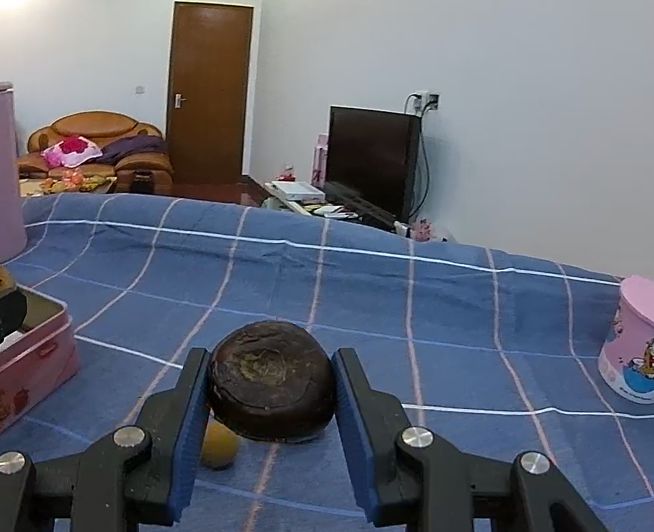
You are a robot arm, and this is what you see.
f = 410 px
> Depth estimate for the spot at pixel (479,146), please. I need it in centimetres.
140 centimetres
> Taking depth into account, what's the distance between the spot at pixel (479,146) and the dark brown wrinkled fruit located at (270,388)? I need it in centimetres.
150 centimetres
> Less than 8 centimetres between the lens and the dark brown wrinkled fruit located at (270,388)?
No
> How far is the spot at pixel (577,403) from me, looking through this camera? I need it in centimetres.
27 centimetres
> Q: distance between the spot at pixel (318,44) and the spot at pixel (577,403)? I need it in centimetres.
287 centimetres
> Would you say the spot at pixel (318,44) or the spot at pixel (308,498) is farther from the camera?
The spot at pixel (318,44)
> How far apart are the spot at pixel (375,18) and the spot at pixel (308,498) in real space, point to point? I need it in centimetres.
228 centimetres
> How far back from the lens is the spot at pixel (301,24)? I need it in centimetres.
284 centimetres
